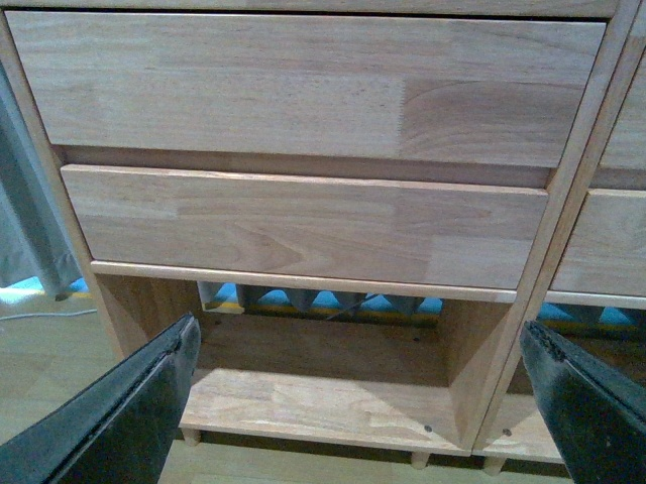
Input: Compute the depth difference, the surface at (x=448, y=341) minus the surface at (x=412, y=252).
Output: 328 mm
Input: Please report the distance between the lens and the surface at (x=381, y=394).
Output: 762 mm
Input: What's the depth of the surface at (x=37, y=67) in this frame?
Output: 394 mm
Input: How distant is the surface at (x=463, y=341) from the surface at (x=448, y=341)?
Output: 103 mm
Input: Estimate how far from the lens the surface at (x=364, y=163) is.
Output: 420 mm
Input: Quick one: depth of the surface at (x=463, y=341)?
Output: 693 mm
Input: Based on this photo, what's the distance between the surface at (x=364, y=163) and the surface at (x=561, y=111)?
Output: 188 mm
